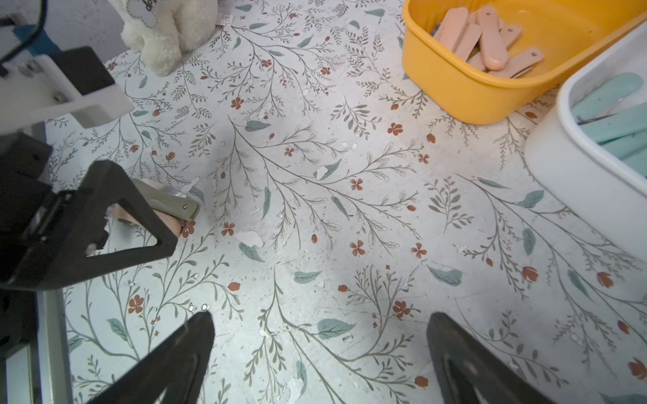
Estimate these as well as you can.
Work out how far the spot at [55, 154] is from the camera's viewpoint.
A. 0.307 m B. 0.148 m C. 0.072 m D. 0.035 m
A. 0.307 m
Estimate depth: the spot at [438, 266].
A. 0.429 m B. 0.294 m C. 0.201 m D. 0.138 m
C. 0.201 m
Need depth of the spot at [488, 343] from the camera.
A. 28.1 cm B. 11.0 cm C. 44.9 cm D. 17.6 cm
D. 17.6 cm
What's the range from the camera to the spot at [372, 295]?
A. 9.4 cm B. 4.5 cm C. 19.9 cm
C. 19.9 cm
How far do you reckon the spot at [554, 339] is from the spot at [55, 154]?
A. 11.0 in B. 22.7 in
B. 22.7 in
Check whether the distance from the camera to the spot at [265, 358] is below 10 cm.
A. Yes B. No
B. No
